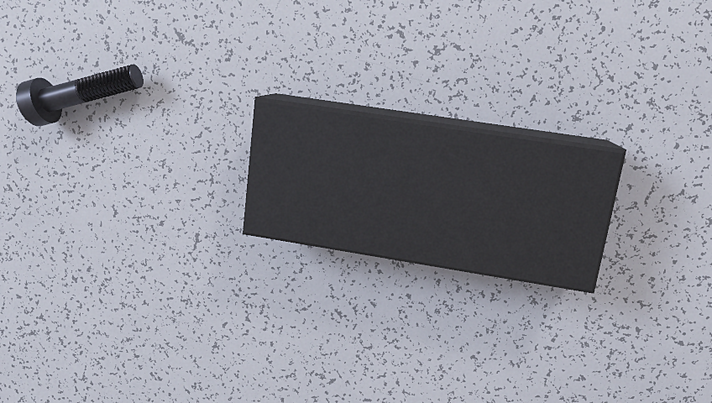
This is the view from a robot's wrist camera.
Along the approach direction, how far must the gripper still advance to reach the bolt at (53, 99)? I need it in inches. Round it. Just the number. 5
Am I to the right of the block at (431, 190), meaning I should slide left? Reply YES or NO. NO
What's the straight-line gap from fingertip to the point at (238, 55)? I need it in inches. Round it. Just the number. 5
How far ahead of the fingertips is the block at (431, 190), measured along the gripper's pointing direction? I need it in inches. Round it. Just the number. 4
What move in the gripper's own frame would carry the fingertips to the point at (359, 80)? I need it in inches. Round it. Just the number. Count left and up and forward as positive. +0, +0, +5
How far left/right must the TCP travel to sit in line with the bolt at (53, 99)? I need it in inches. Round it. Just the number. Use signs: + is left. +4
